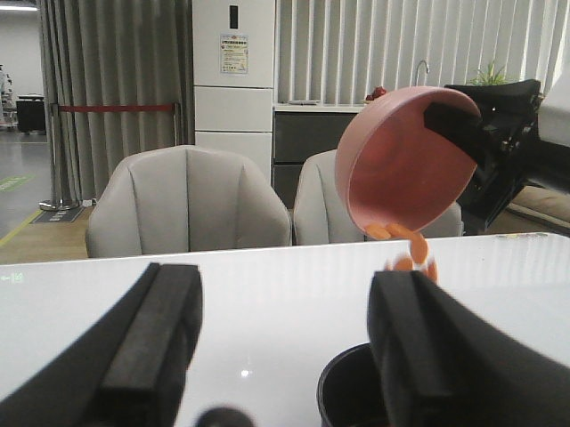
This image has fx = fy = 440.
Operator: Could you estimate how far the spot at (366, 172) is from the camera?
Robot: about 38.9 centimeters
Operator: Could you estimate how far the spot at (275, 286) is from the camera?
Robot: about 74.0 centimeters
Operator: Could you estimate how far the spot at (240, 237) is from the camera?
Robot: about 114.2 centimeters
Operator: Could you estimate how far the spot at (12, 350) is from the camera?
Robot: about 55.0 centimeters
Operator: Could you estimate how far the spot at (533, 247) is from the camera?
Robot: about 95.6 centimeters
